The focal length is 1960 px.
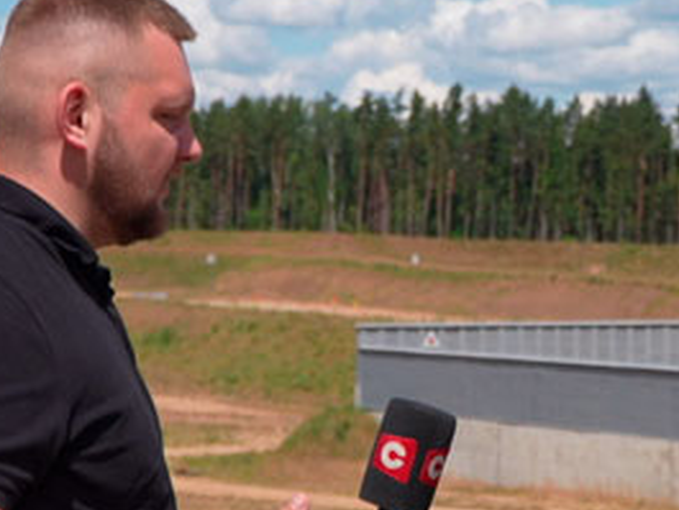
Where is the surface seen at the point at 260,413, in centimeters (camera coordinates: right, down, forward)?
(-174, 351, 4355)

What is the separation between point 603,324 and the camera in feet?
133

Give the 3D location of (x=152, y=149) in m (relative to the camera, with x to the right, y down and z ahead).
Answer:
(-0.28, -0.16, 2.98)

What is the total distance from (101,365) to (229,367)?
48.8 m

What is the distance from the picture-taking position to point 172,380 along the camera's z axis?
51401 mm

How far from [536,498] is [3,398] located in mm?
27067

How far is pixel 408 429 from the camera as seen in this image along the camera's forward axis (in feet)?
10.8

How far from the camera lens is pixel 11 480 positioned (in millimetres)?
2613

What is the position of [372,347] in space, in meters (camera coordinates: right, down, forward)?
(0.59, 1.64, 34.89)

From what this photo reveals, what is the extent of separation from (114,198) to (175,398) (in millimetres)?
44969

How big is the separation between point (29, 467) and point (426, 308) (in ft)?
249

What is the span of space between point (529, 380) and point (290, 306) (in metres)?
43.2

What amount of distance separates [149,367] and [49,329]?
51.6 meters

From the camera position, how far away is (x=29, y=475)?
104 inches

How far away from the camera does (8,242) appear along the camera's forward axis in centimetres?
280

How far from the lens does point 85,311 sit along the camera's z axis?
2836mm

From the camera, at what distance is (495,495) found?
96.9 feet

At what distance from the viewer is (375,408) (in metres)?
34.2
